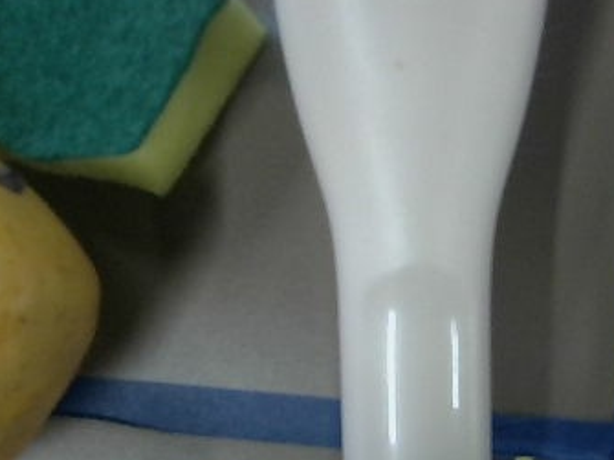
The 3D distance between the white brush handle near [413, 121] and the spot at pixel [420, 173] comes to 0.007 m.
Of the spot at pixel [347, 24] and the spot at pixel [83, 380], the one sitting further away is the spot at pixel [83, 380].
From the viewpoint of this photo, the white brush handle near [413, 121] is 0.112 m away.
As far as I can tell, the spot at pixel [88, 393] is 0.169 m from the camera.
